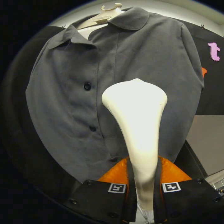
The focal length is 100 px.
Please report the distance between the lens and the shirt at <83, 102>.
(1) 19.9 cm
(2) 35.3 cm
(3) 11.3 cm
1

I need to know which is nearer the camera, the point at <121, 46> or the point at <79, 124>.
(1) the point at <121, 46>
(2) the point at <79, 124>
1

Compare the depth of the point at <107, 167> and the point at <113, 79>. Which is farther?
(1) the point at <113, 79>
(2) the point at <107, 167>
2

Compare the depth of the point at <218, 117> and the point at <110, 184>. Which is farther?
(1) the point at <110, 184>
(2) the point at <218, 117>
2

Could you check if the point at <102, 115> is closer to the camera than 30 cm?
(1) Yes
(2) No
1

